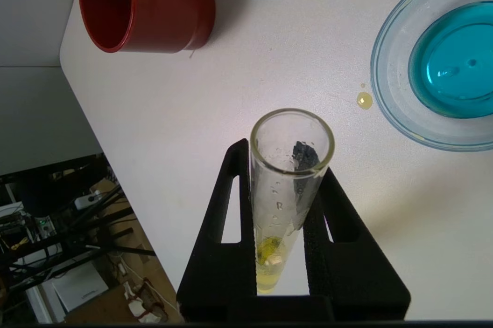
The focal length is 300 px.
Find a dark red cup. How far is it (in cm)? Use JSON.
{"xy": [152, 23], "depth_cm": 23.0}
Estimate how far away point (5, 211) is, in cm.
233.8
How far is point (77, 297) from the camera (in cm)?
224.1
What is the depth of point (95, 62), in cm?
43.8
